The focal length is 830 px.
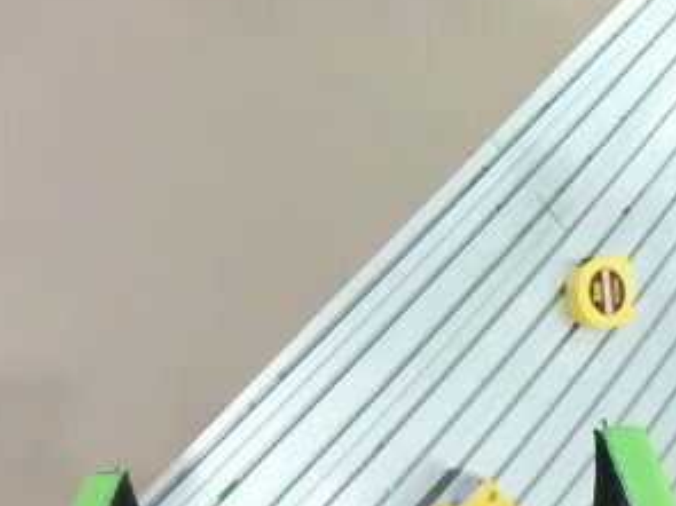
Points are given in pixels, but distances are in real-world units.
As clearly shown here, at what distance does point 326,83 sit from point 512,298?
273 millimetres

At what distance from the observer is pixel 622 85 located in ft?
2.385

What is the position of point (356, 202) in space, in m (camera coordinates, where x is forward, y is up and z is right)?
(0.472, 0.029, 0.010)

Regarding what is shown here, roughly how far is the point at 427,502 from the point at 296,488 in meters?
0.104

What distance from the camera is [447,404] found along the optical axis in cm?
63.1

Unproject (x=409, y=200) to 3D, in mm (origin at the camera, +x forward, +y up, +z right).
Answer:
(484, 31, 41)

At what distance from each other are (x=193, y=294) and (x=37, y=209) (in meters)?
0.093

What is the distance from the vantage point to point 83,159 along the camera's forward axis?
1.382 ft

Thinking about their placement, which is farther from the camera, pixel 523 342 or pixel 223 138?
pixel 523 342

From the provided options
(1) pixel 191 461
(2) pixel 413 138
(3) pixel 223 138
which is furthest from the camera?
(1) pixel 191 461

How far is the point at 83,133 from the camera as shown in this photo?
0.422 meters

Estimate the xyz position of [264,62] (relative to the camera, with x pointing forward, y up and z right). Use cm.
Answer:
(46.3, 10.8, -4.2)

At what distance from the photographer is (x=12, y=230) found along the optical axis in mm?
404

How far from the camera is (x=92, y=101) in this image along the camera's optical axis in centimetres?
42.6

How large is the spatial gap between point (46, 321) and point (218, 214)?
10.8 cm

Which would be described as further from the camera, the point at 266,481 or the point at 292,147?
the point at 266,481

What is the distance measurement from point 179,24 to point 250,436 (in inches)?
11.38

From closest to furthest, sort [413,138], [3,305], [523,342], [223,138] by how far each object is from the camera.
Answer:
1. [3,305]
2. [223,138]
3. [413,138]
4. [523,342]

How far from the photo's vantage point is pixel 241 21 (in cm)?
46.1

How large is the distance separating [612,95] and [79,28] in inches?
19.31

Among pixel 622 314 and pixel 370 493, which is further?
pixel 622 314

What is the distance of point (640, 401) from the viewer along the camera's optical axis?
0.696 m

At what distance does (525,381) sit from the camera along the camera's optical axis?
25.87 inches
